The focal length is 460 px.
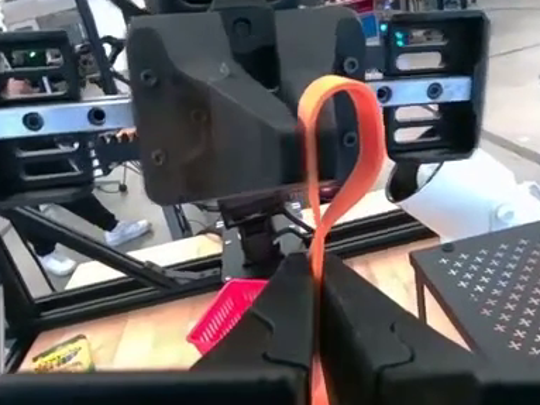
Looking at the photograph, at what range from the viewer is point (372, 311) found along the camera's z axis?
75 millimetres

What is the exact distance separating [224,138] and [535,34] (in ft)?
18.940

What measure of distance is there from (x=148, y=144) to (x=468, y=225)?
42.6 cm

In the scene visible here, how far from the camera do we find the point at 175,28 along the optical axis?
0.133 m

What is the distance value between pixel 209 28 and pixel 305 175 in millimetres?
67

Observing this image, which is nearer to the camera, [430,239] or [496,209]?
[496,209]

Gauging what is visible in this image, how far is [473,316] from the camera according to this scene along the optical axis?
0.955 feet

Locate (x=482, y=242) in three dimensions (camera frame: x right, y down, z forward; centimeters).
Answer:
(16.9, 3.1, 36.1)

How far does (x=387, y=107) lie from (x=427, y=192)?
0.317m

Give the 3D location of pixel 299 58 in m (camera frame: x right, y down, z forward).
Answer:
(0.009, -0.042, 0.134)

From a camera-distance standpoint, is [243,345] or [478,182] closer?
[243,345]

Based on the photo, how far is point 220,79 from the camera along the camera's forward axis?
0.396ft

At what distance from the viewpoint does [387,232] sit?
2.200 ft

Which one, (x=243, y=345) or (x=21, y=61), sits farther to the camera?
(x=21, y=61)

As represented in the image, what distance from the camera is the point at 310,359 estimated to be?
2.51 inches

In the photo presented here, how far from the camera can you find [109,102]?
0.151 meters

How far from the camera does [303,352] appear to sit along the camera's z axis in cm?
6.2

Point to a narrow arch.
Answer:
[334, 143]
